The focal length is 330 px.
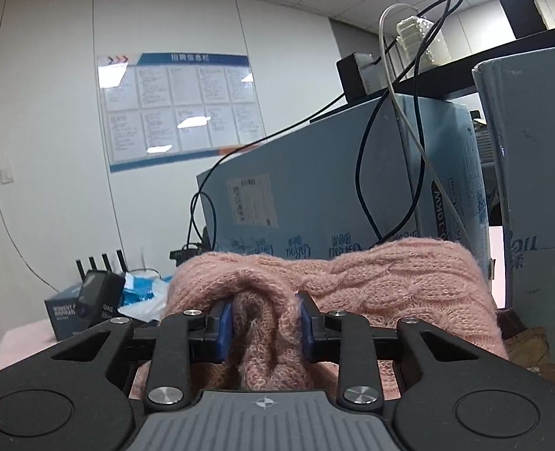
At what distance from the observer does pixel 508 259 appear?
20.6cm

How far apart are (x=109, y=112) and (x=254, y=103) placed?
3.717 feet

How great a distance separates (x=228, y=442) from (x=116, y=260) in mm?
2177

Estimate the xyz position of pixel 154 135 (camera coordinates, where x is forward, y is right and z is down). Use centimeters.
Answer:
(211.4, -83.9, -61.5)

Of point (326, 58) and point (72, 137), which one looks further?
point (326, 58)

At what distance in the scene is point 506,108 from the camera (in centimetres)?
18.4

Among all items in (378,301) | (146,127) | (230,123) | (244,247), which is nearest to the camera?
(378,301)

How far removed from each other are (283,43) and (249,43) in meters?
0.365

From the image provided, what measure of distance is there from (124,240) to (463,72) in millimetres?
2111

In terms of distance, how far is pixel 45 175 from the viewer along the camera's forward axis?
5.546ft

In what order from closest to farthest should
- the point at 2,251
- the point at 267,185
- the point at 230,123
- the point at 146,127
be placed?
1. the point at 267,185
2. the point at 2,251
3. the point at 146,127
4. the point at 230,123

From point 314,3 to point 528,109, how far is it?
3.274 meters

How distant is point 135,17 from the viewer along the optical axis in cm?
194.1

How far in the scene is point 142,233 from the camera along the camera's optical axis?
2073 millimetres

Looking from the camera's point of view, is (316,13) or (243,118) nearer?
(243,118)

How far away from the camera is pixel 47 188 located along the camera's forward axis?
1705mm

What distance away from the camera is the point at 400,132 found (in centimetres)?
26.1

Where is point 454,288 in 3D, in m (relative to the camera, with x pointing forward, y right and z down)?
(0.116, 0.069, 0.025)

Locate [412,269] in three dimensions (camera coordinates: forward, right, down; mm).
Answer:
(130, 56, 18)

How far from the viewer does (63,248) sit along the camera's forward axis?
176.6 cm

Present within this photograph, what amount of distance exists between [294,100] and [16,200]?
7.558 ft

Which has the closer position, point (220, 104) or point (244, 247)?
point (244, 247)

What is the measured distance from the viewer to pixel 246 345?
0.110m
